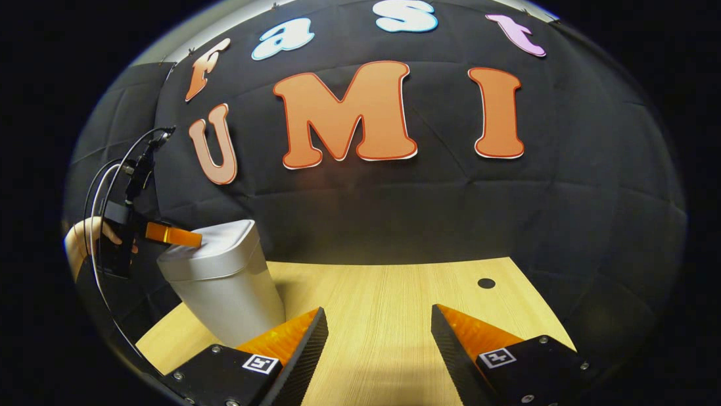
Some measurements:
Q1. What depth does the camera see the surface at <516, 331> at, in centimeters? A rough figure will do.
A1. 29cm.

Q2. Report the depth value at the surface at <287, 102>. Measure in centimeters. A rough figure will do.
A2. 45cm.

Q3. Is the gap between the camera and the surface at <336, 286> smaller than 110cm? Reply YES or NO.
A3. YES.

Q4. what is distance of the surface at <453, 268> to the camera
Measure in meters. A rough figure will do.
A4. 0.56m.

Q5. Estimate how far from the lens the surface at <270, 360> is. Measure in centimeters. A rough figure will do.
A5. 6cm.

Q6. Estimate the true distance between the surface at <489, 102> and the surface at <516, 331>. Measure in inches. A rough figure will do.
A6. 24in.

